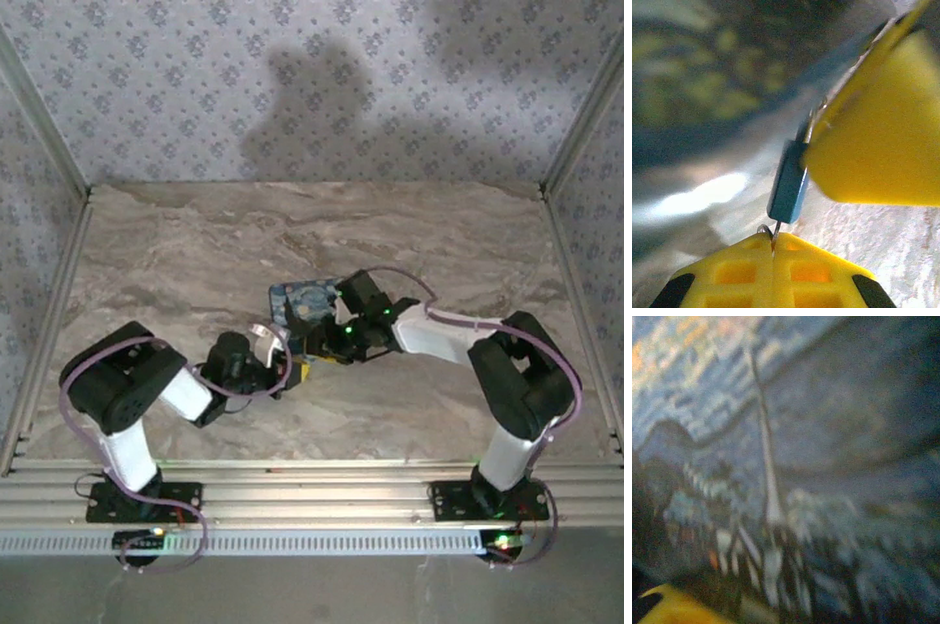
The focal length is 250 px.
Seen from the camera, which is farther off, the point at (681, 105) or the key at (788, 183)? The point at (681, 105).
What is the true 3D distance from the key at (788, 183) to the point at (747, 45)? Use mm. 125 mm.
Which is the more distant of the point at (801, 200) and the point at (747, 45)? The point at (747, 45).
